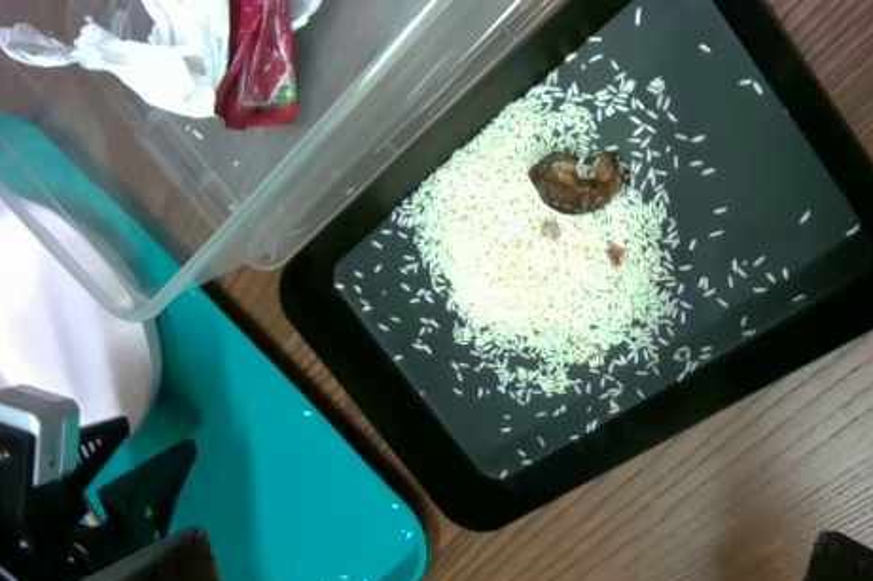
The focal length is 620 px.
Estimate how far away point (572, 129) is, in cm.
30.1
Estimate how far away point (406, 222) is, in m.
0.341
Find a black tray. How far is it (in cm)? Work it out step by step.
Location: (856, 282)
Edge pixels: (363, 406), (825, 96)
Apparent span = √((825 - 363)² + (406 - 96)²) = 556 px
True span ≈ 28.4 cm
Distance = focal length · true span / apparent span = 620 · 28.4 / 556 = 31.7 cm
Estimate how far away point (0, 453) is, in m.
0.287
